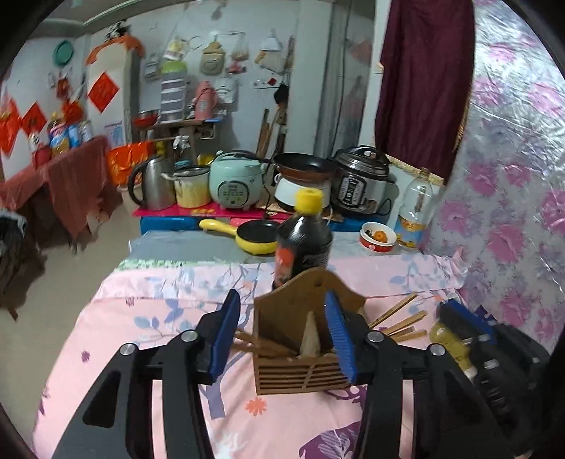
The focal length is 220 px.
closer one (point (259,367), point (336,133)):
point (259,367)
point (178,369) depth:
6.2 centimetres
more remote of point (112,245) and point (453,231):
point (112,245)
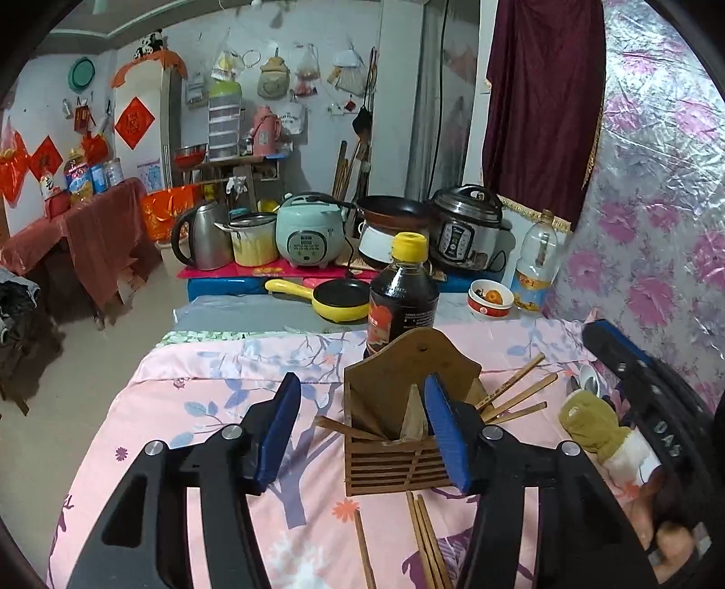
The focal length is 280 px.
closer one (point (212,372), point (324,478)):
point (324,478)
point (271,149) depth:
162.0 centimetres
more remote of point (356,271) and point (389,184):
point (389,184)
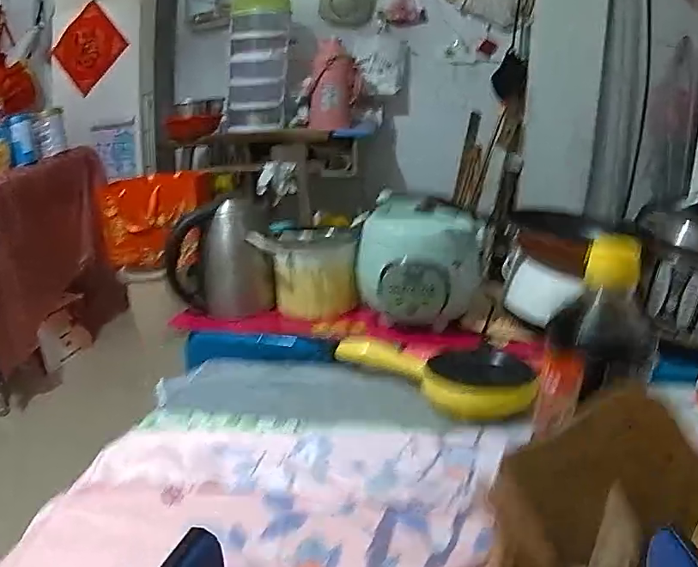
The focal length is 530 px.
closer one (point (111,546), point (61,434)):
point (111,546)
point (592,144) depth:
202.1 centimetres
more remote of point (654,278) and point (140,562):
point (654,278)
